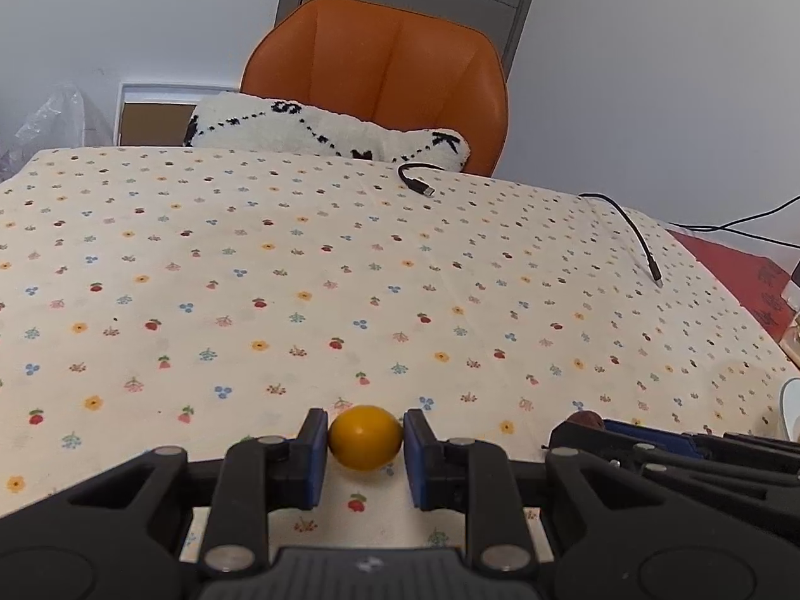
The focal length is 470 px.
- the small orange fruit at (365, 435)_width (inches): 1
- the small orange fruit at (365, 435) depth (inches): 6
